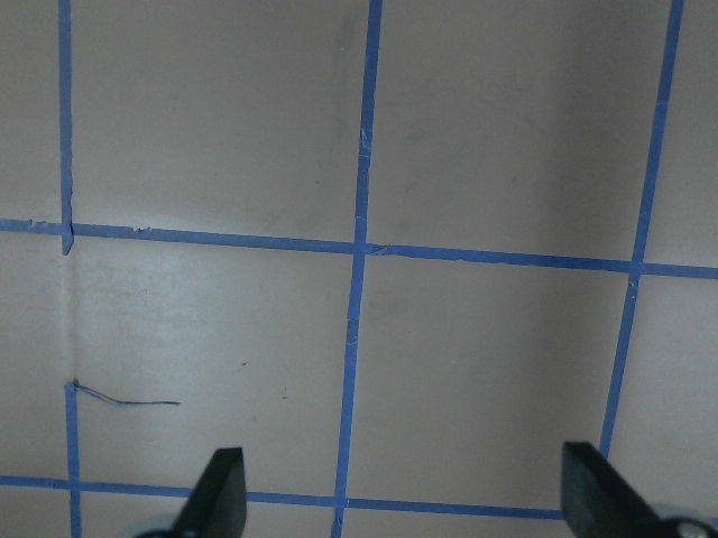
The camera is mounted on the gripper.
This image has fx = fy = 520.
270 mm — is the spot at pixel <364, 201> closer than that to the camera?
nope
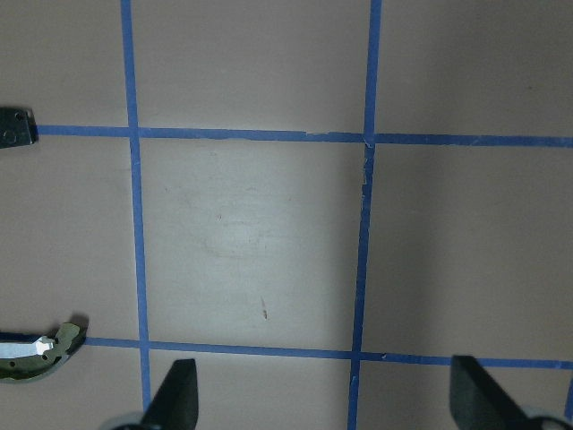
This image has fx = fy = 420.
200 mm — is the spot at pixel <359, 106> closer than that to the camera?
nope
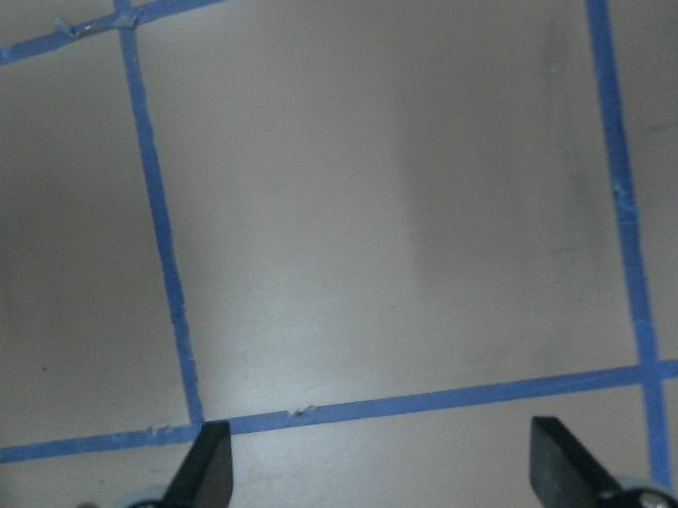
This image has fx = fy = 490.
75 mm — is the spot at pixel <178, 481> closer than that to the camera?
nope
